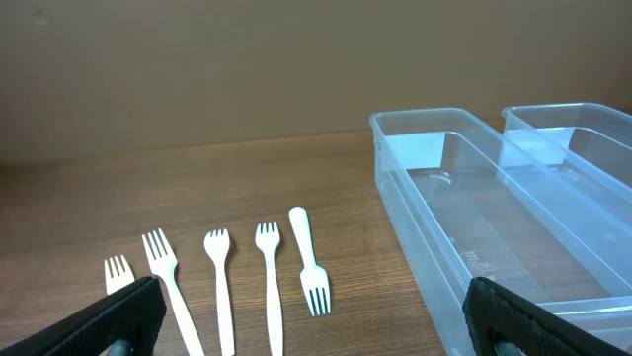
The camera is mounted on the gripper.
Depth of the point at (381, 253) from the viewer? 13.7 inches
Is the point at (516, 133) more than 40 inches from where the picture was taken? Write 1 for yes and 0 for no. 0
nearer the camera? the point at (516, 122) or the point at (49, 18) the point at (516, 122)
